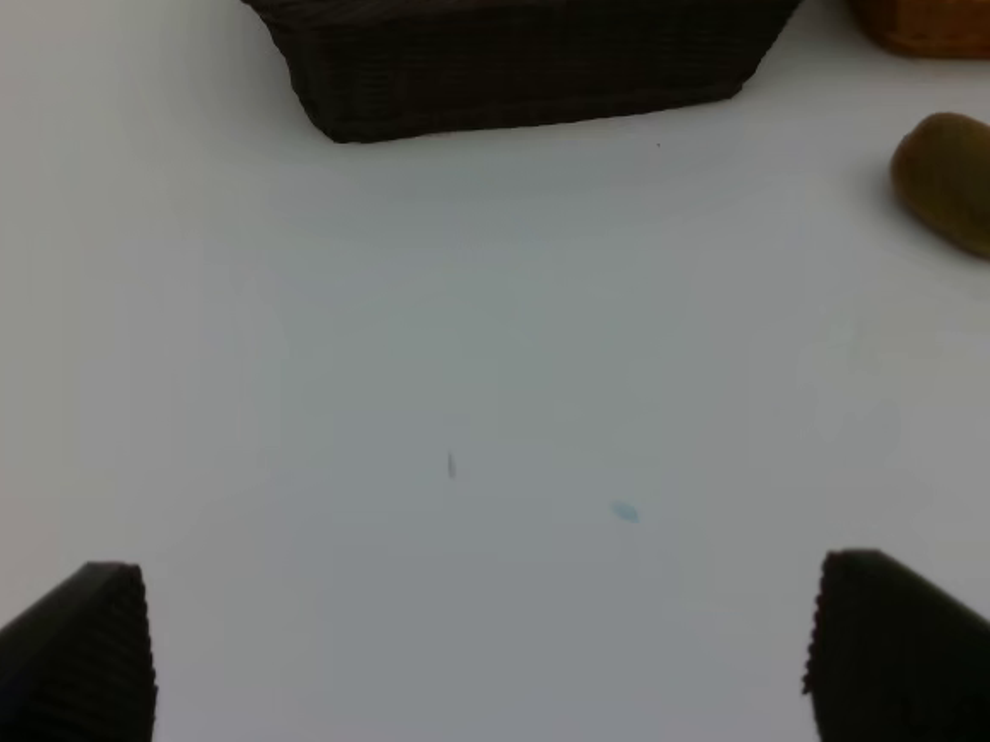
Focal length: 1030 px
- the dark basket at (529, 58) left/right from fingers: 3.7 cm right
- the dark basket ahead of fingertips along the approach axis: 42.0 cm
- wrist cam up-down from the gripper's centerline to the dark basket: 0.2 cm up
